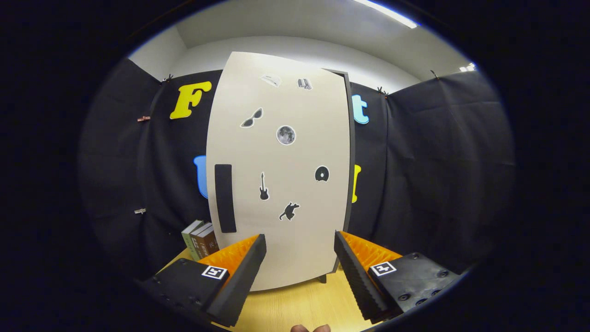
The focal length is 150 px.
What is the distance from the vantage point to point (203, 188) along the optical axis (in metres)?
0.69

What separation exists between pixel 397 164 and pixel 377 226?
54.7cm

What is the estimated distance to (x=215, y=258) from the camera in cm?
8.5

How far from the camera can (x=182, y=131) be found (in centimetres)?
64.0

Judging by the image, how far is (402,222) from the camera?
0.81 meters

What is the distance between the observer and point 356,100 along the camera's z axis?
85.4cm

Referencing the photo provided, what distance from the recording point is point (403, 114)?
778mm

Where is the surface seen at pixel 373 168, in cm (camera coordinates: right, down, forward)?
(50.4, -2.6, 92.5)

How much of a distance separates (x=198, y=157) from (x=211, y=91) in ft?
1.49

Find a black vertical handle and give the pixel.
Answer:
[226,198]

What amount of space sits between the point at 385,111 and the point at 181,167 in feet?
4.56

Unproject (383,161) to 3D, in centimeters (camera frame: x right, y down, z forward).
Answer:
(58.9, -8.2, 93.0)

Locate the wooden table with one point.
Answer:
(295, 304)

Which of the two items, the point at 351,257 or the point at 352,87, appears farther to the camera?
the point at 352,87

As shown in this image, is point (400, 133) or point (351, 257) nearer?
point (351, 257)

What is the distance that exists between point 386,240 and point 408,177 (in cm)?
55.5

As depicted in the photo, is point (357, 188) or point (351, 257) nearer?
point (351, 257)

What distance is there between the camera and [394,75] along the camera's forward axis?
943 mm

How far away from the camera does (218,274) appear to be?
6.0 cm
